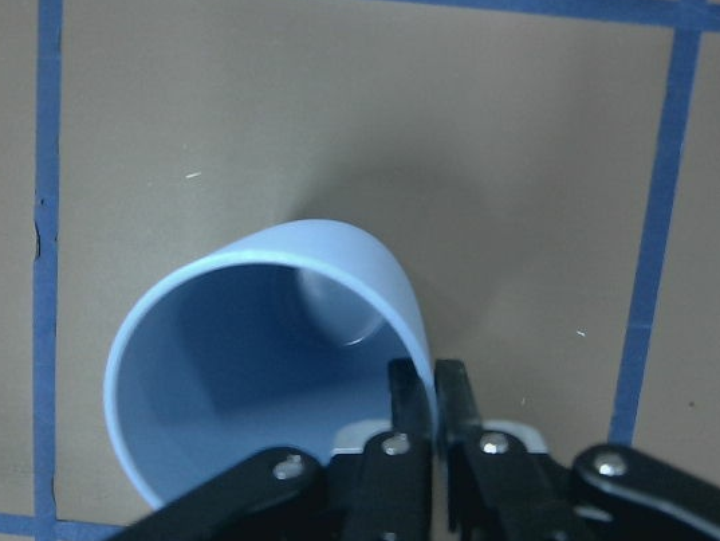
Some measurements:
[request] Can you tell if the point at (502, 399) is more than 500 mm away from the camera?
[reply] no
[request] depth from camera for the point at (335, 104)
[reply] ~24 cm
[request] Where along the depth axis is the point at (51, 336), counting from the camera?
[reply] ~27 cm
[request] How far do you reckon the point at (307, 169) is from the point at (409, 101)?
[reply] ~5 cm
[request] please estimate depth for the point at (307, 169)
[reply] ~24 cm
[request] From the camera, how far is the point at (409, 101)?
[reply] ~23 cm
